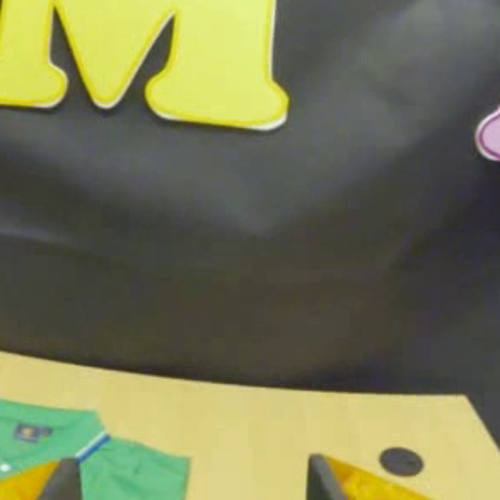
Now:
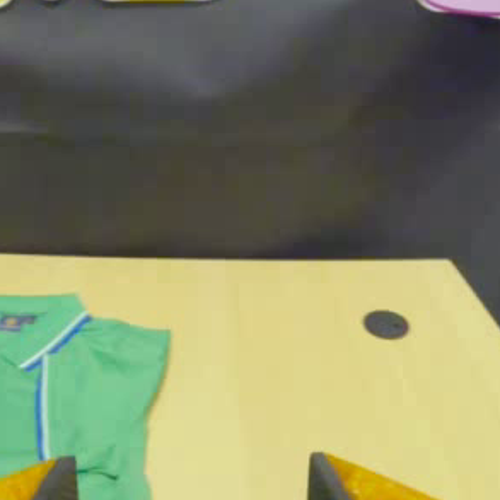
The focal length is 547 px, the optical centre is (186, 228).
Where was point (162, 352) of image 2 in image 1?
[182, 480]
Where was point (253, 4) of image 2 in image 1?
[311, 138]
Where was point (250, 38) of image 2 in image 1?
[303, 175]
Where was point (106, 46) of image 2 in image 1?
[155, 166]
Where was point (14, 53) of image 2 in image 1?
[58, 158]
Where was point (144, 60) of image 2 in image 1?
[194, 183]
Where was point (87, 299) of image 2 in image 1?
[108, 418]
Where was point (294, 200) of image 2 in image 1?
[323, 333]
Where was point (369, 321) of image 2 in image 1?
[385, 458]
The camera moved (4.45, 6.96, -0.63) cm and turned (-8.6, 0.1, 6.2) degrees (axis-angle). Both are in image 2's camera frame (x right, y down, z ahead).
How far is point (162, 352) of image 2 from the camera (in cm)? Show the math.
In image 1: (182, 480)
Lens distortion: too large to triangulate
Depth by eye ≈ 54.1 cm
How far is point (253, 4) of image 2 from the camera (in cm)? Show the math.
In image 1: (311, 138)
Lens distortion: too large to triangulate
Depth by eye ≈ 55.1 cm
